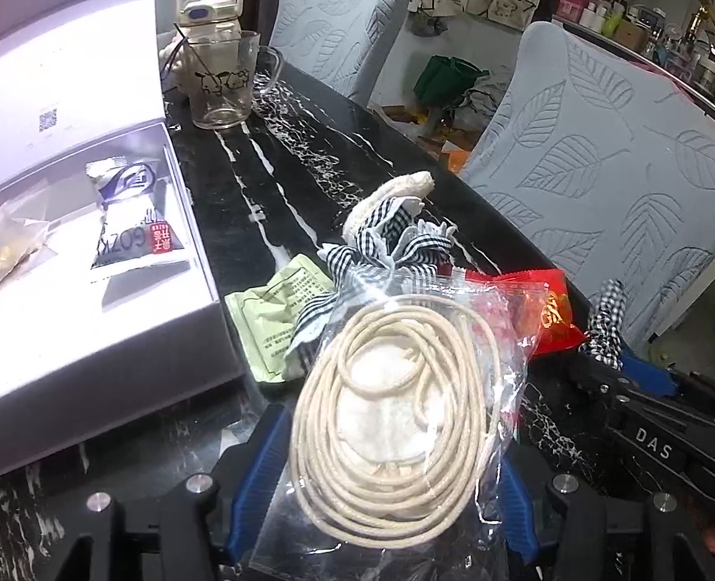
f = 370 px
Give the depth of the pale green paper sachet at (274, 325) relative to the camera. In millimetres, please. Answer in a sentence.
It's 188 mm away.

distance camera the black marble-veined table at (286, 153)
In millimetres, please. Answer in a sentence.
I'd say 340 mm.

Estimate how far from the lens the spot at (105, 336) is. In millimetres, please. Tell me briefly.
180 mm.

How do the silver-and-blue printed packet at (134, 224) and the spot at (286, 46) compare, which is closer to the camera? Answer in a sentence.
The nearer one is the silver-and-blue printed packet at (134, 224).

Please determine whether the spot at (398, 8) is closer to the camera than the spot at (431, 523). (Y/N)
N

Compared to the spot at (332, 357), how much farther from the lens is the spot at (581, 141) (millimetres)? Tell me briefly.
304 mm behind.

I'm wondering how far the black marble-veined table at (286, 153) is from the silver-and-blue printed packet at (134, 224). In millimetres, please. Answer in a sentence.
I'd say 182 mm.

